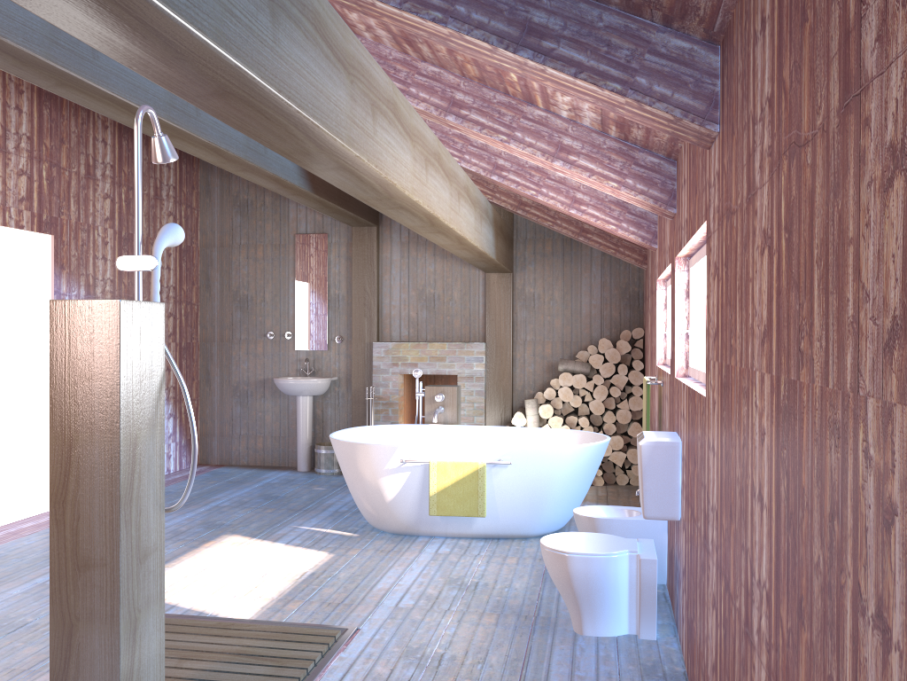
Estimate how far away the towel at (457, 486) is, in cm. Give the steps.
Endpoints: (429, 489), (486, 489)
True size ~ 36.5 cm
Apparent size = 486 - 429 = 57 px
Focal length ~ 790 px
Depth = focal length * true size / apparent size = 790 * 36.5 / 57 = 505.9 cm
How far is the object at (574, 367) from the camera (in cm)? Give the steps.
Endpoints: (558, 367), (594, 373)
True size ~ 33.8 cm
Apparent size = sqrt((594 - 558)**2 + (373 - 367)**2) = 36 px
Depth = focal length * true size / apparent size = 790 * 33.8 / 36 = 741.7 cm
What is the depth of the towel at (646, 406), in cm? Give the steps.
Endpoints: (647, 376), (647, 430)
True size ~ 34.3 cm
Apparent size = 430 - 376 = 54 px
Depth = focal length * true size / apparent size = 790 * 34.3 / 54 = 501.8 cm
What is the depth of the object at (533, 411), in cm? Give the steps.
Endpoints: (531, 398), (533, 427)
True size ~ 26.8 cm
Apparent size = sqrt((533 - 531)**2 + (427 - 398)**2) = 29 px
Depth = focal length * true size / apparent size = 790 * 26.8 / 29 = 730.1 cm
